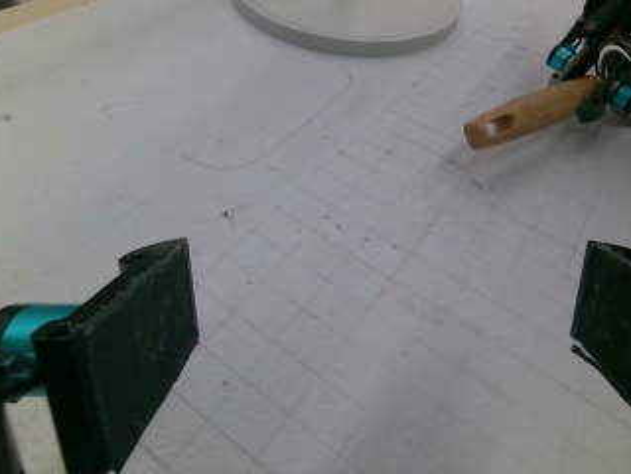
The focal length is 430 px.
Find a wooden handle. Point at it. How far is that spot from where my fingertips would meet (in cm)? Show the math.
Where the fingertips would meet: at (380, 260), depth ≈ 11.2 cm
Wooden handle: at (537, 111), depth ≈ 26.0 cm
Forward = object depth - fingertip depth = 26.0 - 11.2 = 14.8 cm
Right of the fingertips ≈ 11.1 cm
Down from the fingertips ≈ -8.2 cm
Straight-line distance = √(forward² + right² + down²) = √(14.8² + 11.1² + (-8.2)²) = 20.2 cm
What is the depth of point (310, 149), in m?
0.260
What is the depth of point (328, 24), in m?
0.335
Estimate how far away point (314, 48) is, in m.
0.330
